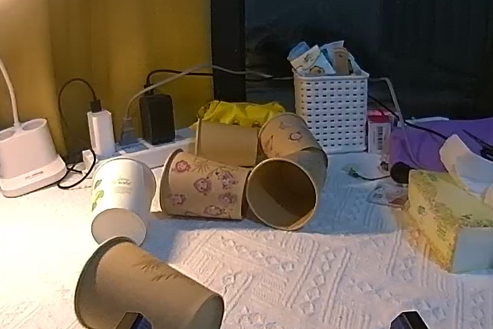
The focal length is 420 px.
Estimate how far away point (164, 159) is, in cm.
57.4
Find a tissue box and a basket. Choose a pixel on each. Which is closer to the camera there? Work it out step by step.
Tissue box: pixel (462, 230), depth ≈ 31.8 cm
Basket: pixel (330, 105), depth ≈ 56.2 cm
Compare the depths: 31.8 < 56.2
Closer: tissue box
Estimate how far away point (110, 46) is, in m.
0.534
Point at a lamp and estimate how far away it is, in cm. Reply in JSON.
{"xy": [26, 157], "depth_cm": 52.0}
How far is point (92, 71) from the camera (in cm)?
55.8
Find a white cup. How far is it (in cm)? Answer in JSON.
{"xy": [124, 184], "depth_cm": 38.2}
